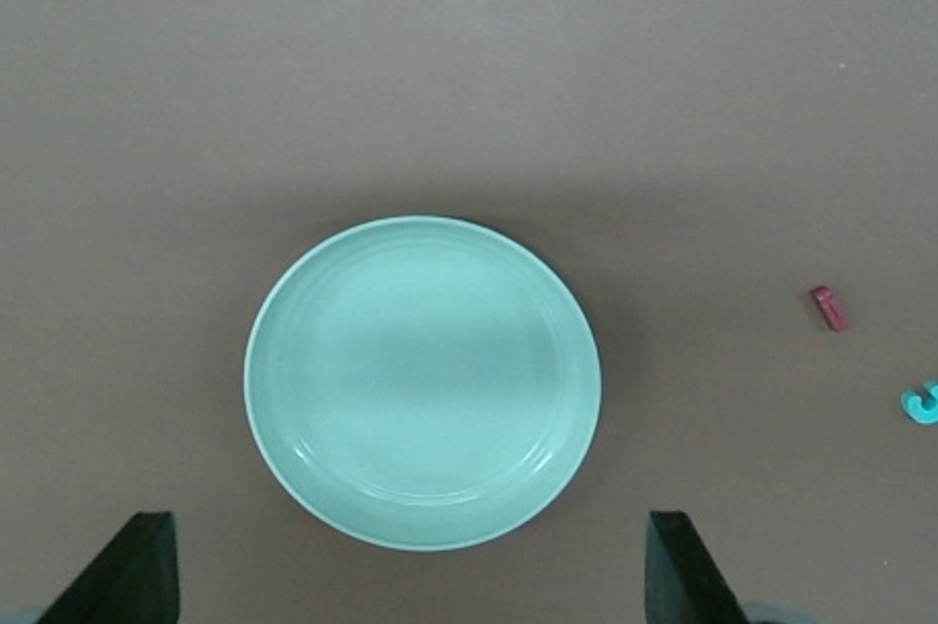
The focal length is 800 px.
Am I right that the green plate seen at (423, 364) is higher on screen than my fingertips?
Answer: yes
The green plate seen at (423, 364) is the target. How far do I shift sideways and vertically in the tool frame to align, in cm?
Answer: left 1 cm / down 4 cm
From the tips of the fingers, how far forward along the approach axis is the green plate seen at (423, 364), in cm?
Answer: 30 cm
